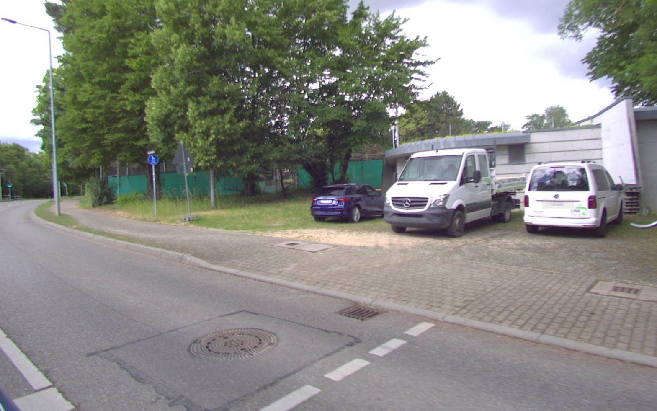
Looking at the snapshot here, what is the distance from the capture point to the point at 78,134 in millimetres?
23091

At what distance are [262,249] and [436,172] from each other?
608cm

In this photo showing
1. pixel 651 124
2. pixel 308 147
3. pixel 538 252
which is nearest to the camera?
pixel 538 252

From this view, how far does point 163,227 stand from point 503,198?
37.2 feet

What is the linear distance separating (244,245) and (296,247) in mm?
1315

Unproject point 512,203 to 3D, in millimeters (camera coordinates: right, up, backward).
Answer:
(6047, 77, -13863)

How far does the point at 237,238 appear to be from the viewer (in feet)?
36.5

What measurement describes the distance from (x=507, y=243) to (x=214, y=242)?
695cm

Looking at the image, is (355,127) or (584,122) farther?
(355,127)

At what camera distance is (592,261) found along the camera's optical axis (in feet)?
24.9

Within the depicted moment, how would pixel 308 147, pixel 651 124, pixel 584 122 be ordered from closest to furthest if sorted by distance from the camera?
pixel 651 124 → pixel 584 122 → pixel 308 147

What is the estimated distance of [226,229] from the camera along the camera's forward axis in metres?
13.1

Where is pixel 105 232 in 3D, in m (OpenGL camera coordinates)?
(-7.13, -0.84, -13.29)

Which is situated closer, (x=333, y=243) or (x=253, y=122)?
(x=333, y=243)

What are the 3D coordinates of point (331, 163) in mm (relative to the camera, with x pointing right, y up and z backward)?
(175, 2491, -25499)

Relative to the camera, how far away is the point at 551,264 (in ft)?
24.4

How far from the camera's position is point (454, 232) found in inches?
419

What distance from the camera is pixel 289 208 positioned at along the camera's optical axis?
18602mm

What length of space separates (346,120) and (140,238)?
39.0ft

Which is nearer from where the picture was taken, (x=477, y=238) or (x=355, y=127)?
(x=477, y=238)

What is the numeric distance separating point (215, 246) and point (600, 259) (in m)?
7.97

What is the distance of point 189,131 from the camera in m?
19.4

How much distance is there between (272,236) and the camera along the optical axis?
37.9ft
